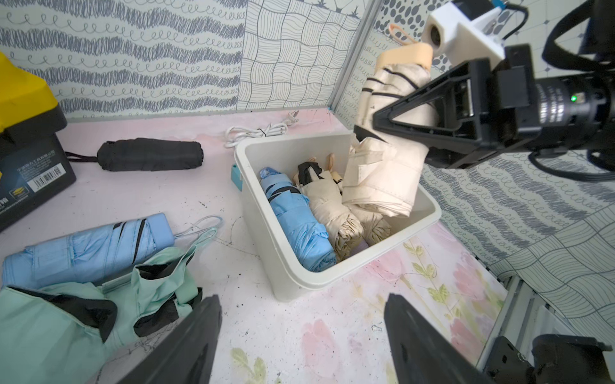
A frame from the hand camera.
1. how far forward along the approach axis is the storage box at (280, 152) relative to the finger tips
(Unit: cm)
28.0 cm.
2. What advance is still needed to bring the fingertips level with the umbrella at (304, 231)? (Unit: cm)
17.5 cm.
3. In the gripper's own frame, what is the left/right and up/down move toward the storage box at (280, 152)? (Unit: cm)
3.7 cm to the left and 2.6 cm down.
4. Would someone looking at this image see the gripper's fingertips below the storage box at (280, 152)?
Yes.
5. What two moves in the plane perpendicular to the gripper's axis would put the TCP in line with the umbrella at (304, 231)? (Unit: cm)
0.2 cm to the right and 9.6 cm down.
